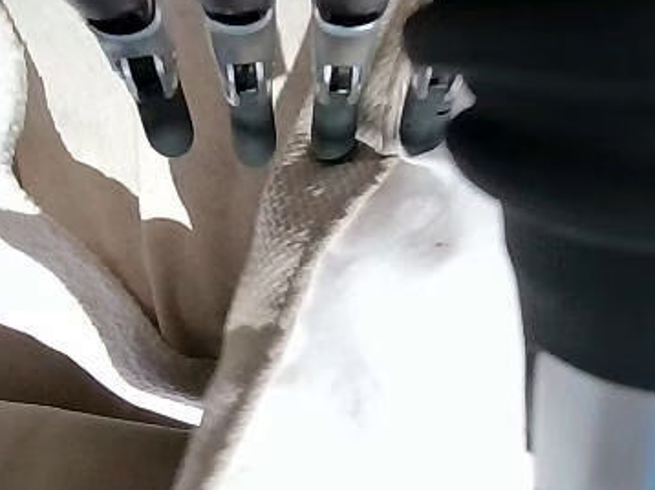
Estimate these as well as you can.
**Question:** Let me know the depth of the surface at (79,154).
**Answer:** 39.3cm

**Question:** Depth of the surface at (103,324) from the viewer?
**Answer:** 41.0cm

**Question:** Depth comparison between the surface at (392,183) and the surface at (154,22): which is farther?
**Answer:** the surface at (392,183)

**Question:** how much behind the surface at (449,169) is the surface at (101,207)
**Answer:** 22.8cm

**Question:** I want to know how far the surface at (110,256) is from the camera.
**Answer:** 40.8cm

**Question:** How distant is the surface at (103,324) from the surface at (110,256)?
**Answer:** 5.2cm

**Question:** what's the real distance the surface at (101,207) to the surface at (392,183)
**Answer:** 29.0cm

